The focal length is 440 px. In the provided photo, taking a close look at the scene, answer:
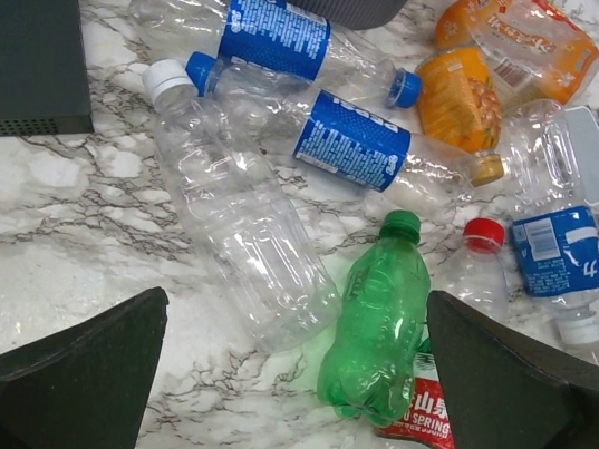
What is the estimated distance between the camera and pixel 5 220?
28.7 cm

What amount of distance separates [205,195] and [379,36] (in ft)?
0.818

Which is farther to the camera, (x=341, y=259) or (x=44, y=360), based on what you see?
(x=341, y=259)

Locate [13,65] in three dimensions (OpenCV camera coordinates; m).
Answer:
(-0.185, -0.103, 0.294)

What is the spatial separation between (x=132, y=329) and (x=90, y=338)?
2.2cm

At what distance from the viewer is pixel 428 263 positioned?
369 millimetres

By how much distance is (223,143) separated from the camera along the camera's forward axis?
32.1 centimetres

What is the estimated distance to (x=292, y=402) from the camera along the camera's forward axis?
30.2 centimetres

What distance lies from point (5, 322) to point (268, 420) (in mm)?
177

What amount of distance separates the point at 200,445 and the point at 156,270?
0.119m

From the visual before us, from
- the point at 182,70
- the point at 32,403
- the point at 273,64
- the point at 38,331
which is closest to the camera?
the point at 32,403

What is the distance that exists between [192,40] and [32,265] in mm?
192

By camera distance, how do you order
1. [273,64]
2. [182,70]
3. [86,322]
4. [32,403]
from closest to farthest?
[32,403] < [86,322] < [182,70] < [273,64]

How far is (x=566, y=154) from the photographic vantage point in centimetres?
37.4

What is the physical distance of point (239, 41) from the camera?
32.7cm

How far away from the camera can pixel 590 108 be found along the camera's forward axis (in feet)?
1.613

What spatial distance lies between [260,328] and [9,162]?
0.201m

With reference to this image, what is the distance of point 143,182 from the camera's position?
32.0 centimetres

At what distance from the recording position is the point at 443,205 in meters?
0.332

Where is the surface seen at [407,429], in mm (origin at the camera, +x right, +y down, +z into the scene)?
(69, 130, 268)

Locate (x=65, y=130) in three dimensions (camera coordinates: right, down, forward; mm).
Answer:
(-161, -64, 309)

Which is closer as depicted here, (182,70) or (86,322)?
(86,322)

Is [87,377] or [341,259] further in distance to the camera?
[341,259]
